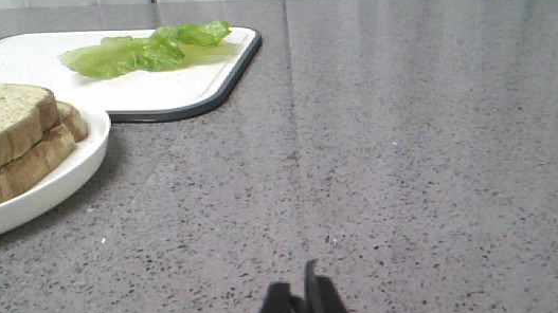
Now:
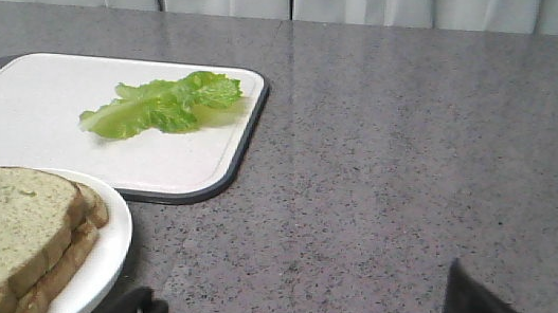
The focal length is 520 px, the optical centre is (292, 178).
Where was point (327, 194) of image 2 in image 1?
[327, 103]
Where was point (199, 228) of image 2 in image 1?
[187, 137]
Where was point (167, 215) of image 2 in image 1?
[152, 129]
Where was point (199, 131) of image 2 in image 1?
[188, 68]
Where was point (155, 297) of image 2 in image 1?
on the gripper
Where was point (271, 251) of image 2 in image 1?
[267, 146]
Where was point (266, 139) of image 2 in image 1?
[259, 72]
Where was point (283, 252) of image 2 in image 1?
[280, 146]
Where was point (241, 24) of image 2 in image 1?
[233, 4]
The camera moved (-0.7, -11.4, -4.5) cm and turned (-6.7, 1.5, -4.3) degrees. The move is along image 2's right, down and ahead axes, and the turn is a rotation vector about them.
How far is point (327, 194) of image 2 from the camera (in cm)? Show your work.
In image 1: (327, 103)
Lens distortion: small
With the camera's turn undone = (327, 103) rotated by (6.7, -1.5, 4.3) degrees = (322, 42)
Shift in y = 42 - 194 = -152 px
Pixels from centre = 42 - 178 = -136 px
Depth = (focal length · move down - pixels from centre · move ahead) / shift = (520 · (-11.4) - (-136) · (-4.5)) / (-152) = (-5928 - 612) / (-152) = -6540 / (-152) = 43.0 cm
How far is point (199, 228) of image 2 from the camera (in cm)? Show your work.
In image 1: (187, 137)
Lens distortion: small
With the camera's turn undone = (187, 137) rotated by (6.7, -1.5, 4.3) degrees = (177, 66)
Shift in y = 66 - 228 = -162 px
Pixels from centre = 66 - 178 = -112 px
Depth = (focal length · move down - pixels from centre · move ahead) / shift = (520 · (-11.4) - (-112) · (-4.5)) / (-162) = (-5928 - 504) / (-162) = -6432 / (-162) = 39.7 cm
